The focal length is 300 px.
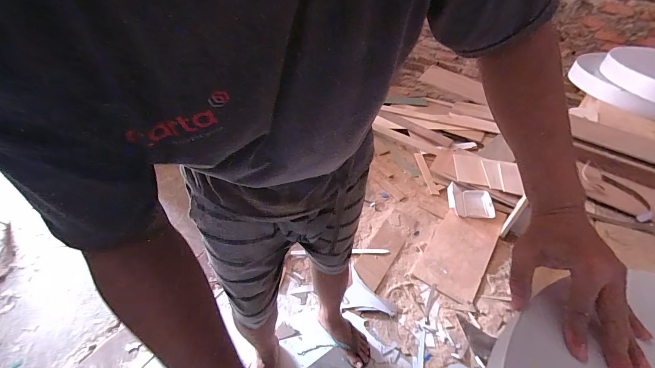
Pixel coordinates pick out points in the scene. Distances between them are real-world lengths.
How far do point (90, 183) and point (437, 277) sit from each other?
4.123 feet

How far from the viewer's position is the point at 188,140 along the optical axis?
0.907 ft

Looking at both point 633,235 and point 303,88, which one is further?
point 633,235

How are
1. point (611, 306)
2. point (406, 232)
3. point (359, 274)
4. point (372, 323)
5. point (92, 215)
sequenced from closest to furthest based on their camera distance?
point (611, 306), point (92, 215), point (372, 323), point (359, 274), point (406, 232)

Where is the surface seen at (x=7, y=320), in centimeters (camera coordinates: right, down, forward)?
(-102.9, 43.8, 97.0)

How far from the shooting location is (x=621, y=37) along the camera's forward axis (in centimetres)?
154.3

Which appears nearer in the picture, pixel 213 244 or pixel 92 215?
pixel 92 215

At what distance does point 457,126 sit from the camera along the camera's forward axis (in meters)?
2.009

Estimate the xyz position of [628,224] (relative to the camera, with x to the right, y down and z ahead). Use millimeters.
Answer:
(528, 71, 530)

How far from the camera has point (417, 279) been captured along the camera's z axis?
1.277 metres

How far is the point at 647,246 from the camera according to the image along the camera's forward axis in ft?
1.621

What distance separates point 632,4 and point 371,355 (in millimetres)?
2029

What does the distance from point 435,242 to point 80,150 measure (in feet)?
4.501

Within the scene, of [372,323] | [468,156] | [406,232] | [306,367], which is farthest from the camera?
[468,156]

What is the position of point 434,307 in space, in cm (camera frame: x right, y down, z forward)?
(42.4, 49.0, 119.6)

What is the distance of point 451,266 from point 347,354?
608mm

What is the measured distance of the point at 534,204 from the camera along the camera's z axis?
1.214 feet

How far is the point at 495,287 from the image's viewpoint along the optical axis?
1253mm

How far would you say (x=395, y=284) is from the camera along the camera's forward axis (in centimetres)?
126.5

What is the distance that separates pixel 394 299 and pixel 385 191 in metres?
0.619

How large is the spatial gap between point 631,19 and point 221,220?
2145 mm

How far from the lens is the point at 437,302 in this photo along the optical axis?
1212 mm

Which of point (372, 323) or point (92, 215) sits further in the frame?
point (372, 323)
